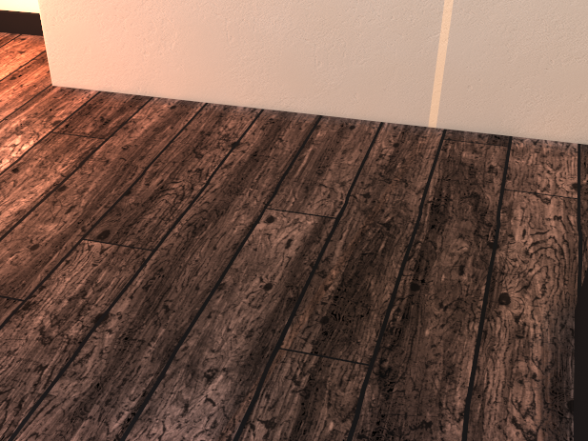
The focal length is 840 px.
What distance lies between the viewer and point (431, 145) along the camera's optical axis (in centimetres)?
277

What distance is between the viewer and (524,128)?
111 inches

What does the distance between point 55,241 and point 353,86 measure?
1.17 metres

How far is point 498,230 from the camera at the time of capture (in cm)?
233

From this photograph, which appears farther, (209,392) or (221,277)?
(221,277)

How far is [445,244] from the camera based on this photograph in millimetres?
2261

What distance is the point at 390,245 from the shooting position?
225 cm

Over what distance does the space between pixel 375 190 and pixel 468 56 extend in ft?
1.87

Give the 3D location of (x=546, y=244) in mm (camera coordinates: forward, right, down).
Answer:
(2267, 664, 64)

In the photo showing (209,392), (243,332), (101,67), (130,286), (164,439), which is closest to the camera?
(164,439)

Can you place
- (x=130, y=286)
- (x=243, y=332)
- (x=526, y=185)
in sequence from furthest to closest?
1. (x=526, y=185)
2. (x=130, y=286)
3. (x=243, y=332)

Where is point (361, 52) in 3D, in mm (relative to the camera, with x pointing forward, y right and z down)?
(2807, 221, -550)

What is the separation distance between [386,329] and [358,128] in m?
1.09

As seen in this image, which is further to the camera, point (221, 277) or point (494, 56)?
point (494, 56)

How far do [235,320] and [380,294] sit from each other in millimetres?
363

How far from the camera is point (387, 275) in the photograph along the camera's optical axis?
6.99 ft

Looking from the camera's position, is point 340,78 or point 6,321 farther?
point 340,78

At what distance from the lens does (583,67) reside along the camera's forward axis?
8.69 feet

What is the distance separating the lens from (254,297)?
6.71 feet

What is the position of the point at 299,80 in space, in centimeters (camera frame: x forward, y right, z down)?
(292, 2, -48)

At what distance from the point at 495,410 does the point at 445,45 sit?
136 cm

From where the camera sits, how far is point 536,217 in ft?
7.82

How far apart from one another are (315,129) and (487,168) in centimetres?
59
